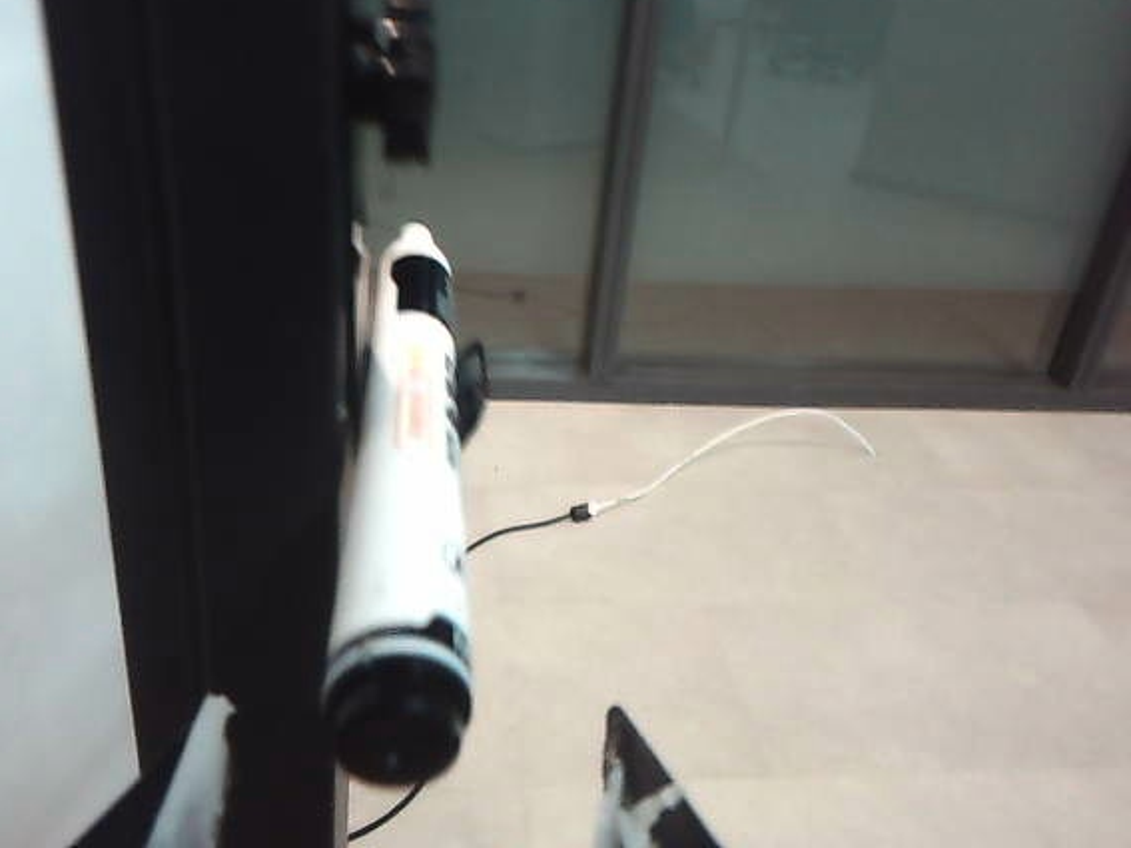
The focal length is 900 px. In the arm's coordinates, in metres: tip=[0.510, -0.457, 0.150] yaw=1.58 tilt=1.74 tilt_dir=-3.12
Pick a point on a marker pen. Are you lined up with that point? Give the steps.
Marker pen: at (399, 509)
Going straight down, the gripper lands at: (419, 719)
Error right in the picture: about -0.005 m
Error up in the picture: about 0.020 m
Picture right, in the arm's axes = (cos(yaw), sin(yaw)) = (cos(1.58), sin(1.58)) = (-0.009, 1.000)
Picture up, in the arm's axes = (-sin(yaw), cos(yaw)) = (-1.000, -0.009)
Move = error right * picture right + error up * picture up = -0.005 * (-0.009, 1.000) + 0.020 * (-1.000, -0.009) = (-0.020, -0.005) m
New position = tip + move = (0.510, -0.457) + (-0.020, -0.005) = (0.490, -0.462) m
Length of the move = sqrt((-0.020)^2 + (-0.005)^2) = 0.021 m
Lined up (within 0.02 m)? 0.021 >= 0.02, so no
